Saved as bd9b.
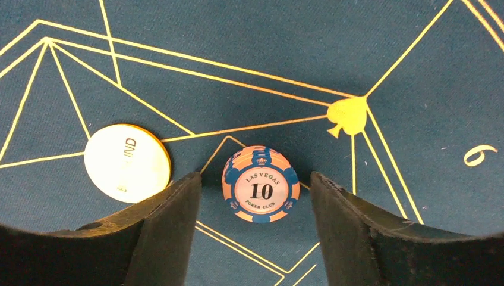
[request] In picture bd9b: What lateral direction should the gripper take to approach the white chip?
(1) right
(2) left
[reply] 2
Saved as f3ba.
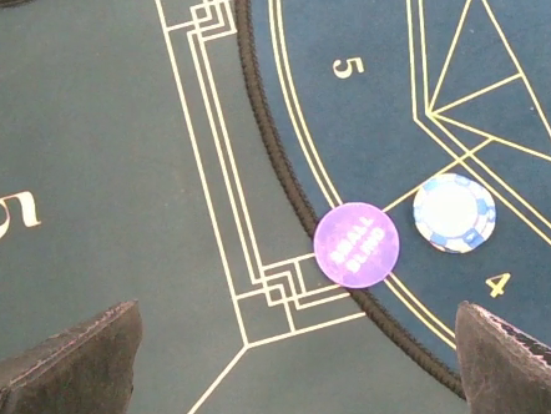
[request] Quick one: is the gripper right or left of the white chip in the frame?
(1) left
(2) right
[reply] 1
